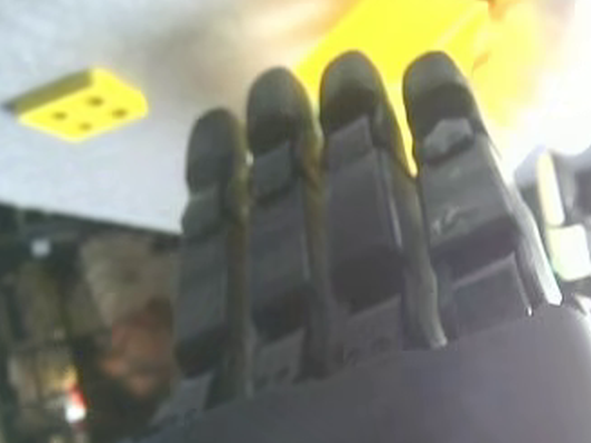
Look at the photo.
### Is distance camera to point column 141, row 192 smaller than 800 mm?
yes

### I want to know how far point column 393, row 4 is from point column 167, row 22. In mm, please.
79

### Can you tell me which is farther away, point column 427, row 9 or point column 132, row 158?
point column 132, row 158

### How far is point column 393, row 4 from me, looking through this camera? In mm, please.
220

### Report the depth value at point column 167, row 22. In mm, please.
219

